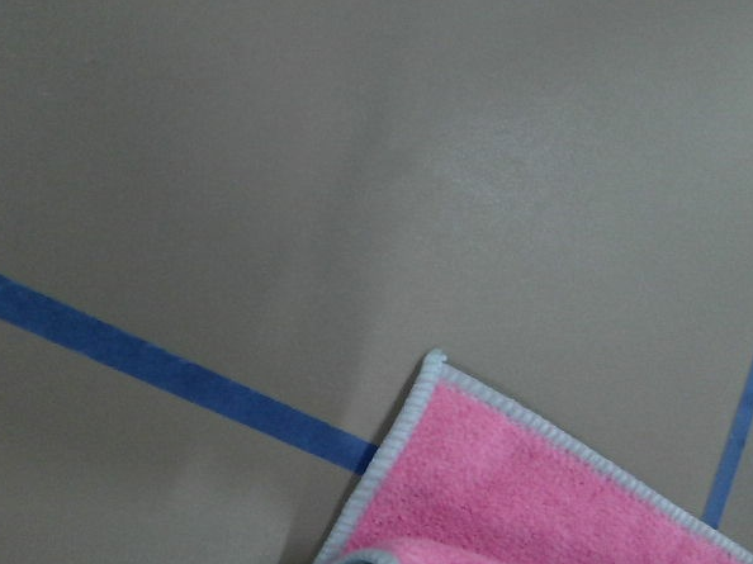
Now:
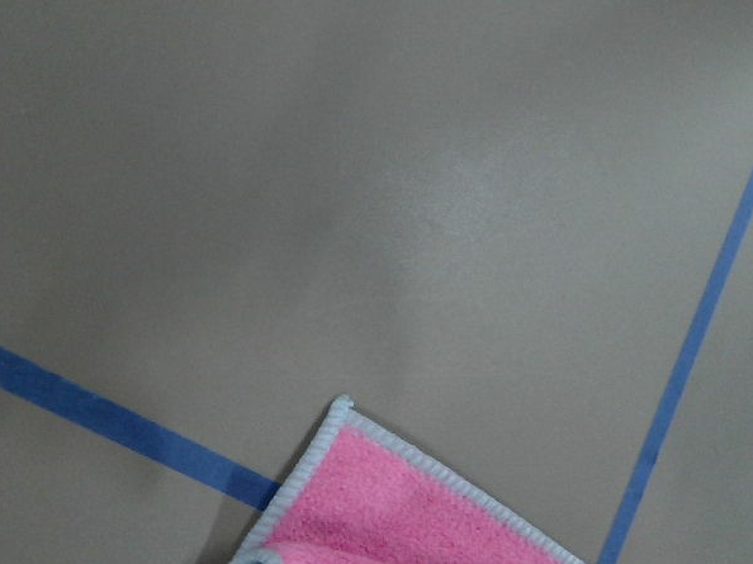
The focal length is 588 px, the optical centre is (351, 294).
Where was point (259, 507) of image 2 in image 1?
[357, 471]
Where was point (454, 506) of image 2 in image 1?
[557, 461]
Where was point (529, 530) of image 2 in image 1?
[634, 483]
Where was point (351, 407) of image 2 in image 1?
[445, 361]
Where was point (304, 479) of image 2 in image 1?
[403, 439]
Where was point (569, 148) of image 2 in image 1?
[647, 77]
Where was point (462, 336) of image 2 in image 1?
[551, 281]
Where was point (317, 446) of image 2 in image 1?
[413, 404]
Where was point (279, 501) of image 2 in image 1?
[379, 463]
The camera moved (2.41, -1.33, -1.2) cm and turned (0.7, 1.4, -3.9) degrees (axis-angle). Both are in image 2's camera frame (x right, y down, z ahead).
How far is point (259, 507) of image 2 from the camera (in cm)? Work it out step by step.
In image 1: (357, 471)
Lens distortion: small
Without the rotation = (357, 471) rotated by (-0.7, -1.4, 3.9) degrees = (330, 478)
Disparity in x = 330 - 259 = 71 px
Pixels from centre = 330 - 351 = -21 px
Depth = (focal length * move right - pixels from centre * move ahead) / disparity = (588 * 2.41 - (-21) * (-1.2)) / 71 = (1417.08 - 25.2) / 71 = 1391.88 / 71 = 19.6 cm
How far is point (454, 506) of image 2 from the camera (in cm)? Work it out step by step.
In image 1: (557, 461)
Lens distortion: small
Without the rotation = (557, 461) rotated by (-0.7, -1.4, 3.9) degrees = (530, 481)
Disparity in x = 530 - 454 = 76 px
Pixels from centre = 530 - 351 = 179 px
Depth = (focal length * move right - pixels from centre * move ahead) / disparity = (588 * 2.41 - 179 * (-1.2)) / 76 = (1417.08 - (-214.8)) / 76 = 1631.88 / 76 = 21.5 cm
